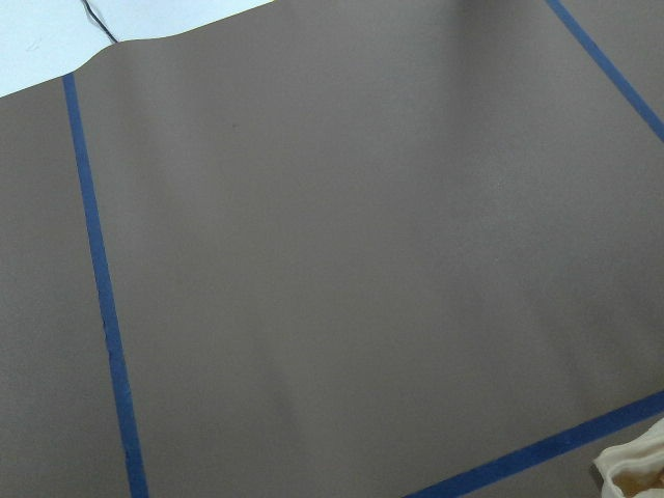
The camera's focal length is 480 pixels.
Input: Range to pixel 334,476? (in centimetres)
Output: 26.9 centimetres.
Input: Please give distance of pixel 225,322 from pixel 259,356. (in centimetres)
Output: 3.3 centimetres.
Input: Which is at a greater distance from the camera, pixel 88,31 or pixel 128,57?
Output: Pixel 88,31.
